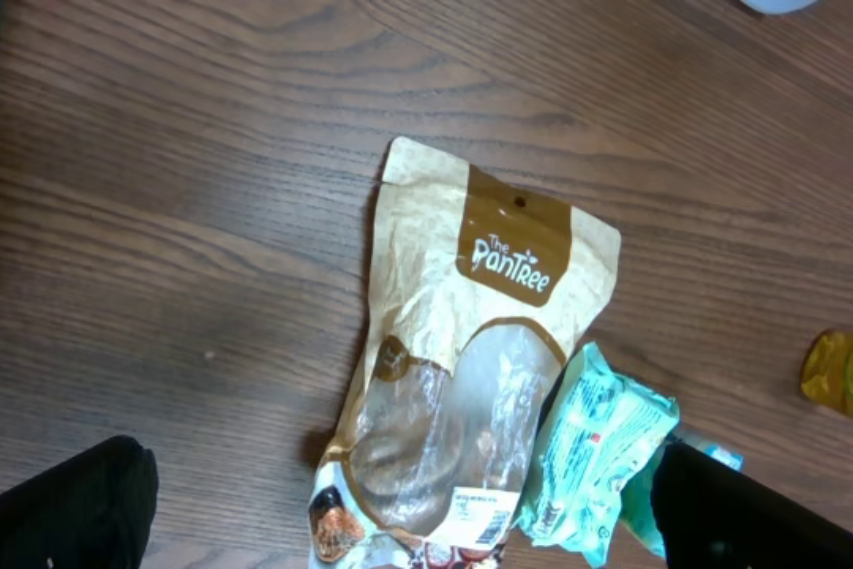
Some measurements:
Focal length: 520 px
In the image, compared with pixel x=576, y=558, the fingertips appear higher.
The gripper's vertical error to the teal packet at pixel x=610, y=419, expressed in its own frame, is 12.7 cm down.
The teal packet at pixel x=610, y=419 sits 23.9 cm from the gripper's fingertips.
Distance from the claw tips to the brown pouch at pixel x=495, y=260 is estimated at 18.1 cm.
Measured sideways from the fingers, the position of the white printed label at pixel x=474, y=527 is 4.2 cm to the right.
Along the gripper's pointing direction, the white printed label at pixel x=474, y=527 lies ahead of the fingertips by 11.8 cm.
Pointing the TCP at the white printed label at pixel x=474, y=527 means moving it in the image down.
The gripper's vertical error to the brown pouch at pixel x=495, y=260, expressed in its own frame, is 3.2 cm down.
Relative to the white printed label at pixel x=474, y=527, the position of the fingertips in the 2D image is higher.
